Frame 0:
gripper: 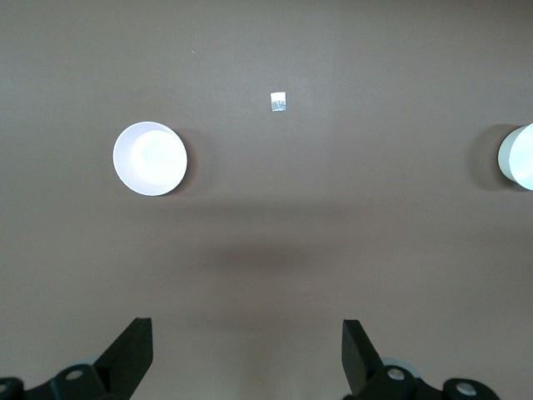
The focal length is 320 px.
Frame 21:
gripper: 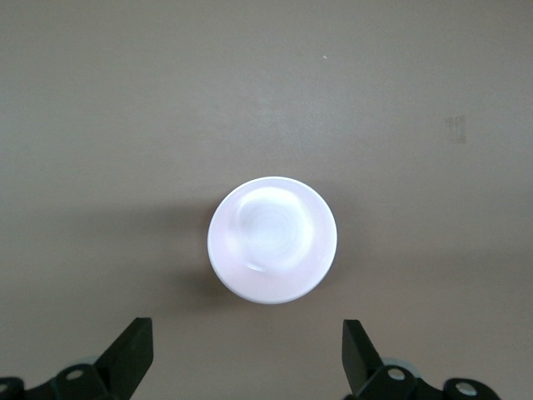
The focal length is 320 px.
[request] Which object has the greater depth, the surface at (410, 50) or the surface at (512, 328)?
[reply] the surface at (512, 328)
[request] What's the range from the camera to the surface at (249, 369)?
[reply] 14.0in
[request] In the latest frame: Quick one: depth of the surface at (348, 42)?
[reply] 12.4in
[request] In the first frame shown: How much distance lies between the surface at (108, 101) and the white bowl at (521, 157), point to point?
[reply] 27.8in
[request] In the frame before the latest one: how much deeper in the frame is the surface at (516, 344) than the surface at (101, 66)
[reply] 5.0in
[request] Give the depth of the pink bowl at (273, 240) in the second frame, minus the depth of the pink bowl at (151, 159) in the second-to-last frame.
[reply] -9.0in
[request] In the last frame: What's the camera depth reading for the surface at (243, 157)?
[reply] 12.7in
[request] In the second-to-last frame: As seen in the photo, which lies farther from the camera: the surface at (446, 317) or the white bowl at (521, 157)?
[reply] the surface at (446, 317)
